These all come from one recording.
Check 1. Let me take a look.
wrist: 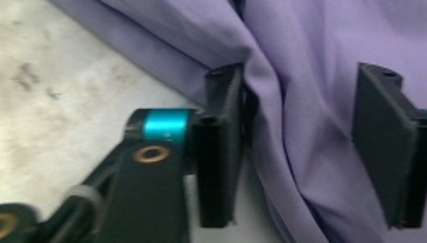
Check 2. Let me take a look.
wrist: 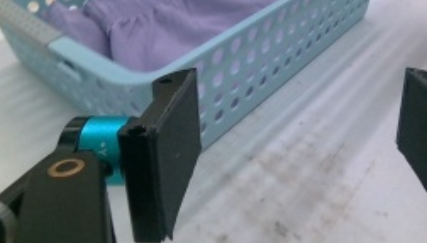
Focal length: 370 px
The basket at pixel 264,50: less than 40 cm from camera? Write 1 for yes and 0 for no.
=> 1
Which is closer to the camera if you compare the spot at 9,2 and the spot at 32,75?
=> spot at 9,2
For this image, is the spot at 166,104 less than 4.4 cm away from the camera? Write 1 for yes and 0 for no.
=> 0
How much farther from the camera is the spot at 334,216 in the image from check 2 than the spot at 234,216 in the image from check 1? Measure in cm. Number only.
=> 10.4
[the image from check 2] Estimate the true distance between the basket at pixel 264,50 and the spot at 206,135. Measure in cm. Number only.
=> 6.7
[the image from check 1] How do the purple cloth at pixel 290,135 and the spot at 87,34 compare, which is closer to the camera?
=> purple cloth at pixel 290,135
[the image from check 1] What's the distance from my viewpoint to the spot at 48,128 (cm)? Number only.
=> 11.0
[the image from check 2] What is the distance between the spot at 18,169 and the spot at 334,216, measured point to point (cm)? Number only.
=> 19.3
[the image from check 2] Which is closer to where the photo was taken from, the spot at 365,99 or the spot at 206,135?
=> spot at 206,135
